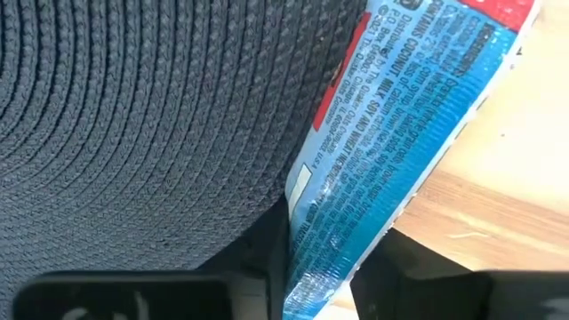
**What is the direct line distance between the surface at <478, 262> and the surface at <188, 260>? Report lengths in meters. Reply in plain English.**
distance from the surface at <478, 262> to the surface at <188, 260> is roughly 0.114 meters

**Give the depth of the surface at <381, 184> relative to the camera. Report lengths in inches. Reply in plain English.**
The z-distance from the camera to the surface at <381, 184> is 2.6 inches.

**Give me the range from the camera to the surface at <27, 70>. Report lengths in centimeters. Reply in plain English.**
In camera coordinates, the surface at <27, 70> has a depth of 8.9 centimeters.

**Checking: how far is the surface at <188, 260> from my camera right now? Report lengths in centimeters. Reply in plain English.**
The distance between the lens and the surface at <188, 260> is 12.0 centimeters.

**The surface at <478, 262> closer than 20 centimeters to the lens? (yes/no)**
yes

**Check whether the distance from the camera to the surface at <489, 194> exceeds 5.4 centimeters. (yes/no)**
yes

